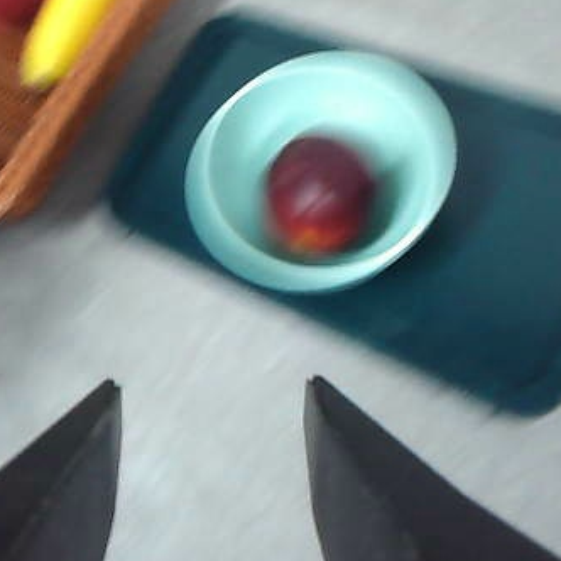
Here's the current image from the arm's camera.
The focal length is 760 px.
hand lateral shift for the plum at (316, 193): 2.0 inches right.
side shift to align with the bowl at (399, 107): 3.7 inches right.
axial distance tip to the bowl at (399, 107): 10.7 inches.
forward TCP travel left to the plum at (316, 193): 9.2 inches.
